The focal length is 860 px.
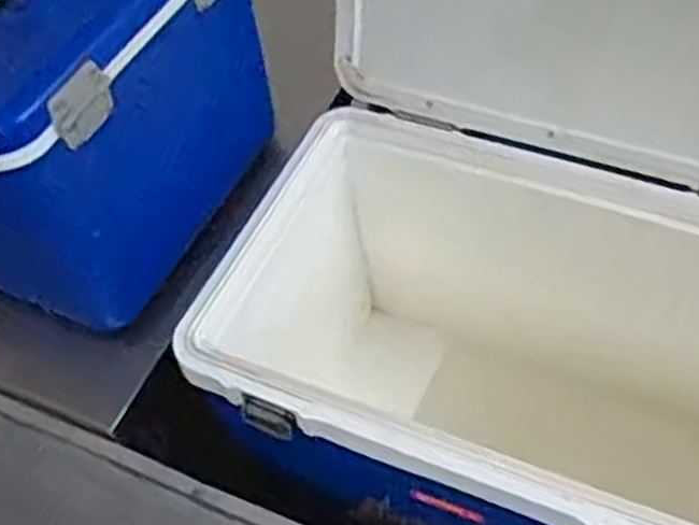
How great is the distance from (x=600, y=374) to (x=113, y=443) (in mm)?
528

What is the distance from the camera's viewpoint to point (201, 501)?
72.8 centimetres

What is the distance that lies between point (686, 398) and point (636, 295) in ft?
0.538

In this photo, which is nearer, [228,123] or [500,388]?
[228,123]

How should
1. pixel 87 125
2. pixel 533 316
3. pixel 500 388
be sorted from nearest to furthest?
pixel 87 125 < pixel 533 316 < pixel 500 388

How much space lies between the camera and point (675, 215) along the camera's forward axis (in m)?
0.745

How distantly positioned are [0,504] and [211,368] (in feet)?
0.777

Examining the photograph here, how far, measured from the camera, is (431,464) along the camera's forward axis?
636mm

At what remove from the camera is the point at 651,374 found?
3.031 feet

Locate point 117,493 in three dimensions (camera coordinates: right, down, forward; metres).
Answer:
(-0.196, 0.196, 0.743)

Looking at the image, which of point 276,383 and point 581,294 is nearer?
point 276,383

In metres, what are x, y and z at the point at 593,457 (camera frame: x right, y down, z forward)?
(0.295, 0.237, 1.026)

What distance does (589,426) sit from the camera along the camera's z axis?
3.316 feet

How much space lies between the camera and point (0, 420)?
797 millimetres

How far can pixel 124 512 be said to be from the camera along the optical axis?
73.3cm

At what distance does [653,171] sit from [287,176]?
361mm

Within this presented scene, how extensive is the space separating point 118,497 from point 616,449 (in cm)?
58.1

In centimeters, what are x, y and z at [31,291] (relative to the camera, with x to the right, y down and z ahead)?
(-28.4, 2.6, 79.4)

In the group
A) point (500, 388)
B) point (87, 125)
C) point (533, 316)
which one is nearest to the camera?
point (87, 125)

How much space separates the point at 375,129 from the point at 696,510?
584 millimetres

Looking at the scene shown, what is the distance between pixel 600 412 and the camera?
99.7cm

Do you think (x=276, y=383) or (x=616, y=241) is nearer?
(x=276, y=383)

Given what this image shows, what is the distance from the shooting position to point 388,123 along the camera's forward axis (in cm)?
84.3
